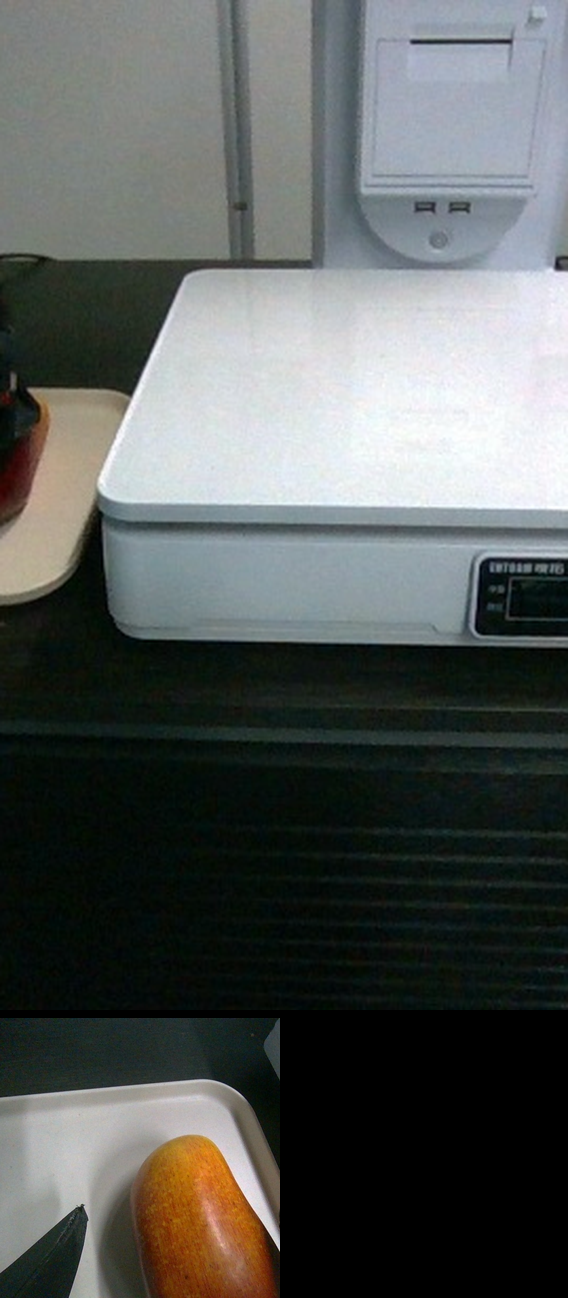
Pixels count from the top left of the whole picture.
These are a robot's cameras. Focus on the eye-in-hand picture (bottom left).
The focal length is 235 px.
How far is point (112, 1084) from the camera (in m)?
0.17
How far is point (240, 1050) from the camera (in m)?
0.21
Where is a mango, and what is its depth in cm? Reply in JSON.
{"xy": [207, 1222], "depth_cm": 8.4}
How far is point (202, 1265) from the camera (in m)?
0.08
